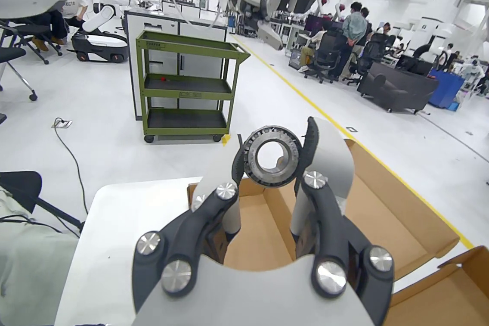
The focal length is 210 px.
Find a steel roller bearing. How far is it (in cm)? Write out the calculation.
Position in the image: (274, 177)
Opposite edges: (264, 185), (276, 126)
Size in the image = sqrt((276 - 264)^2 + (185 - 126)^2) = 60 px
Physical size ≈ 3.5 cm
Depth = focal length * physical size / size in the image = 210 * 3.5 / 60 = 12.2 cm
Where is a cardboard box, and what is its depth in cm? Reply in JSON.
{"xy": [469, 316], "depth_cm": 23.5}
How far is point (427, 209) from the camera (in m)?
0.40
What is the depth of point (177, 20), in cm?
143.4
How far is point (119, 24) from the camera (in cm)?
334.7
